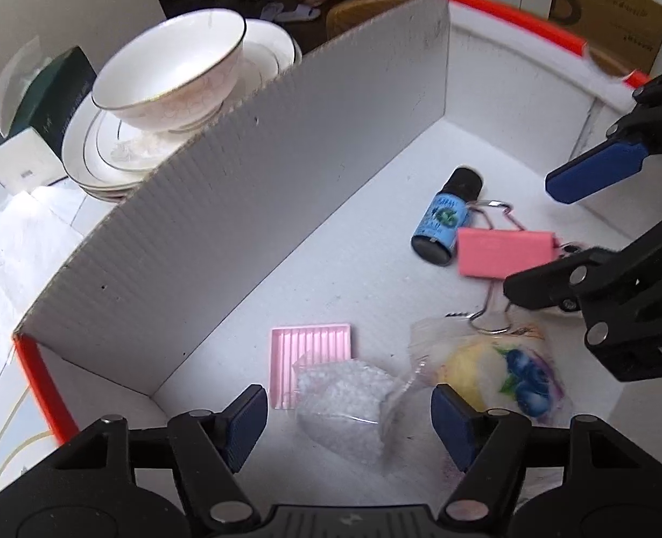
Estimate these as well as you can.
point column 284, row 171 range from camera:
0.194 metres.
point column 598, row 182 z-depth:
0.139 metres.
point column 303, row 464 distance from viewpoint:
0.182 metres.
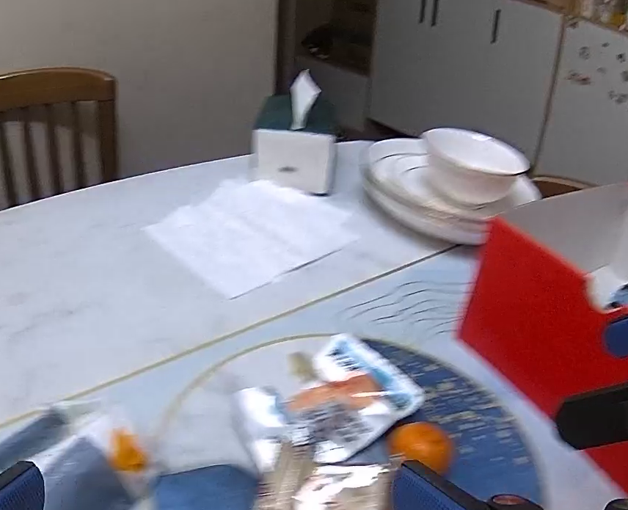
point column 1, row 273 range from camera:
0.433 metres.
point column 433, row 367 z-depth:
0.396 metres.
point column 612, row 82 distance from viewpoint:
1.789 metres.
